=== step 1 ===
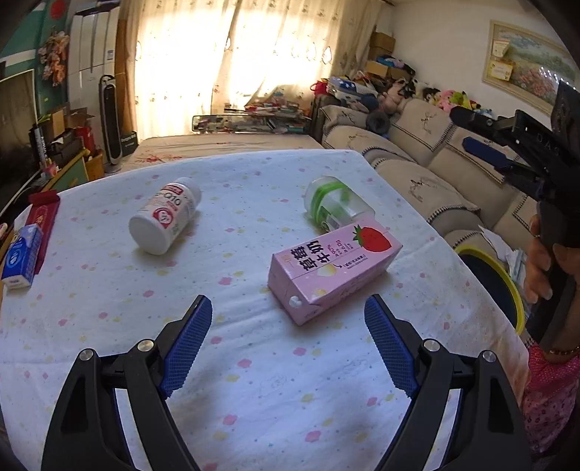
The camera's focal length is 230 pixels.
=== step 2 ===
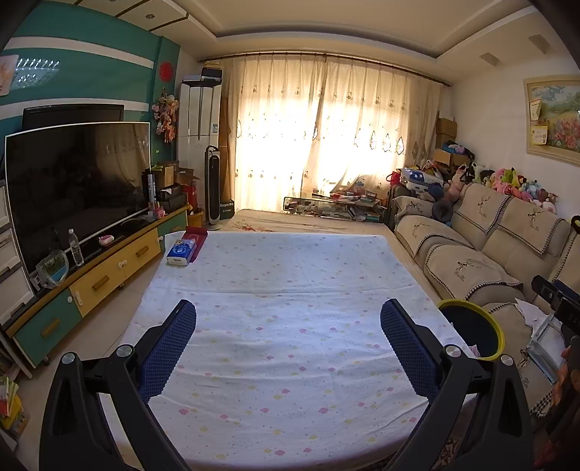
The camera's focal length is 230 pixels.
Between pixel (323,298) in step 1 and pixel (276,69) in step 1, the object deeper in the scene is pixel (276,69) in step 1.
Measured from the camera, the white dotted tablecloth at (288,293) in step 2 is 44.1 cm away.
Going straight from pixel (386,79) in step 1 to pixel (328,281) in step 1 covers 270.8 cm.
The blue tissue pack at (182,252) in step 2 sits 50.0 cm from the camera.
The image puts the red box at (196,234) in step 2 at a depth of 60.4 cm.
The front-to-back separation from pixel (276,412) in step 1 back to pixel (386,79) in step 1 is 181.5 cm.
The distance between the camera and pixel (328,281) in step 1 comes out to 16.3 cm.
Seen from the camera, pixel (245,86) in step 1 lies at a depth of 221.0 cm.
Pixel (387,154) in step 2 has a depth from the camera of 275.8 cm.
